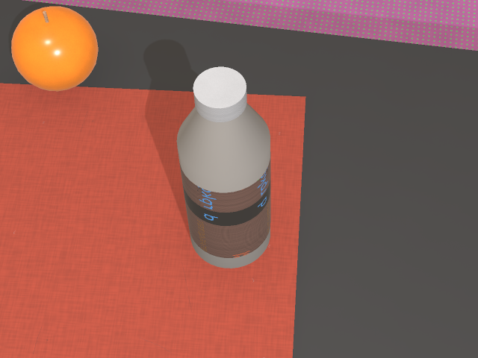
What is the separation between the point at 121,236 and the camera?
657 mm

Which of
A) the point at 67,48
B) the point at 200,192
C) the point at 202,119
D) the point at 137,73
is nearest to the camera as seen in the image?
the point at 202,119

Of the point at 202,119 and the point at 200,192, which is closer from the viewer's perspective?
the point at 202,119

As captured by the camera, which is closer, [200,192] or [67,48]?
[200,192]

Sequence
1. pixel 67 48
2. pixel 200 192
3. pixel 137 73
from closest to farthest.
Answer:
1. pixel 200 192
2. pixel 67 48
3. pixel 137 73

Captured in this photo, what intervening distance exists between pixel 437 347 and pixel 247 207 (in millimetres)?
157

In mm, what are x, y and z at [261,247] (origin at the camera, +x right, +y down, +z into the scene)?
(15, 48, 637)

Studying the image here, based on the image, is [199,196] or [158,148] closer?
[199,196]

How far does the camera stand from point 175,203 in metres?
0.67

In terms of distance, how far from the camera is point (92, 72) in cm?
74.4

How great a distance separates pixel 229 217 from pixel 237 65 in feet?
0.65

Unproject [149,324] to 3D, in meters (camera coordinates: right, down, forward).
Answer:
(-0.060, 0.097, 0.619)

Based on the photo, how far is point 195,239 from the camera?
2.070ft

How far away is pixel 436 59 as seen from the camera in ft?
2.43

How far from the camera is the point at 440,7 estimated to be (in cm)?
198.4

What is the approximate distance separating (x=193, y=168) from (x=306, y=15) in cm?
148.5

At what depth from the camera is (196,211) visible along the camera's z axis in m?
0.59

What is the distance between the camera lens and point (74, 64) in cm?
69.4

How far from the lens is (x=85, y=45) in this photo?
27.46 inches

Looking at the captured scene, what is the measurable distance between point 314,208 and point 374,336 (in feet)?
0.35

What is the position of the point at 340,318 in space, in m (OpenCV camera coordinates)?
(0.068, 0.093, 0.619)

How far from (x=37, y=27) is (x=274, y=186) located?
0.21m

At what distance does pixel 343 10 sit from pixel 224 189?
58.91 inches
